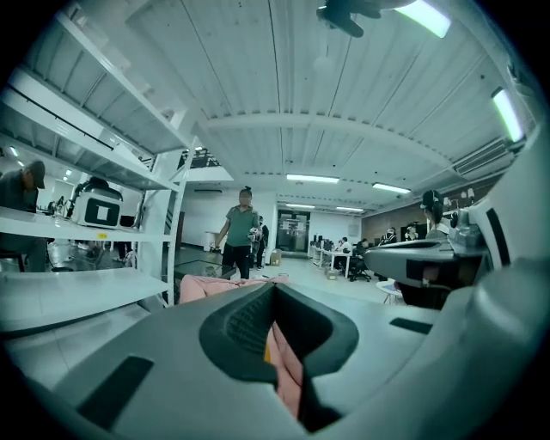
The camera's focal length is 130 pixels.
depth reading for pixel (269,105) - 151 cm
pixel (343,280) to pixel (250,154) straight line - 416 cm
estimated depth of pixel (369,179) - 319 cm
viewer distance to pixel (348,278) - 344 cm
pixel (250,154) camera depth - 286 cm
pixel (219,133) or pixel (343,280) farther away - pixel (343,280)
camera-to-pixel (247,281) distance - 73 cm
